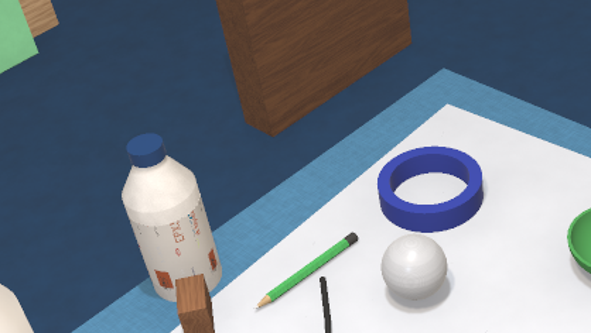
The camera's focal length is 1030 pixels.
depth from camera for the spot at pixel (294,309)
[mm] Answer in a sentence.
It's 900 millimeters away.
Any idea how far the bottle located at (168,218) is from the spot at pixel (225,83)? [mm] Tell me briefly.
Looks like 1947 millimeters.
Which of the spot at pixel (7,322) and the bottle located at (168,218) is at the greater distance from the camera? Answer in a sentence.
It would be the bottle located at (168,218).
Where along the depth axis is the spot at pixel (225,83), counting from the camera? [mm] Tell me briefly.
Approximately 2799 millimeters.
